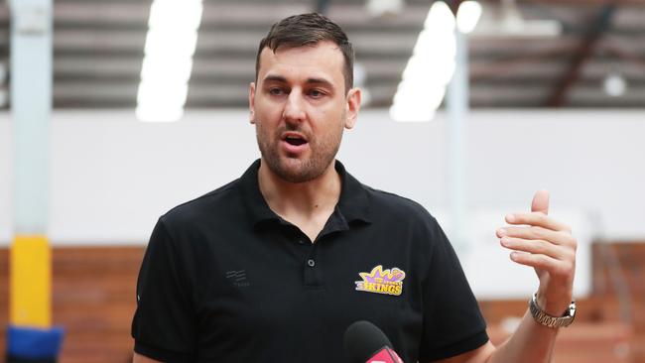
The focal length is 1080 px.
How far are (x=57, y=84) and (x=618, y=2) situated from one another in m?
9.24

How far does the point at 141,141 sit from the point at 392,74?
639 cm

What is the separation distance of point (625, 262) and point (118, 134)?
20.2 ft

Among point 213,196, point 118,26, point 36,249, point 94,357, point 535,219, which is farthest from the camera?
point 118,26

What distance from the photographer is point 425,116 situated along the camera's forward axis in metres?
17.7

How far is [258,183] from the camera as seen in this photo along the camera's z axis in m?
2.09

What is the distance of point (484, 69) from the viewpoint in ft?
57.0

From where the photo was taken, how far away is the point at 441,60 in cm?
1612

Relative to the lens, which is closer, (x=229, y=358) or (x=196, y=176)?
(x=229, y=358)

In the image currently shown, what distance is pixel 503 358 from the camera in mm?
1933

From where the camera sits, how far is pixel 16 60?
21.9ft

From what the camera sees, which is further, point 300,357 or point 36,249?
point 36,249

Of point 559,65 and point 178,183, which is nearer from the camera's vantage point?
point 178,183

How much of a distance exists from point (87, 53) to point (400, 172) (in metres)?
6.03

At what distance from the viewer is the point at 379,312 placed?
6.33 ft

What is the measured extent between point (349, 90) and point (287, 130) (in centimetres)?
20

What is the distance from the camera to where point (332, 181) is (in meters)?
2.10

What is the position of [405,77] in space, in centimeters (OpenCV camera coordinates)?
(132, -166, 1725)

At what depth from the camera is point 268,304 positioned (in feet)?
6.24

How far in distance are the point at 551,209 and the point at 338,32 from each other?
10423mm

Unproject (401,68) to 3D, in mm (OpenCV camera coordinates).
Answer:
(1249, -1784, 17109)

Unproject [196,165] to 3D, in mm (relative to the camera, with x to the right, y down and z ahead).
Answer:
(-1393, -182, 11984)

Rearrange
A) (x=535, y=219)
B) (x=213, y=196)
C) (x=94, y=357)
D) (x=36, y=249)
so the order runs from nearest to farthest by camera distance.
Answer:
(x=535, y=219)
(x=213, y=196)
(x=36, y=249)
(x=94, y=357)
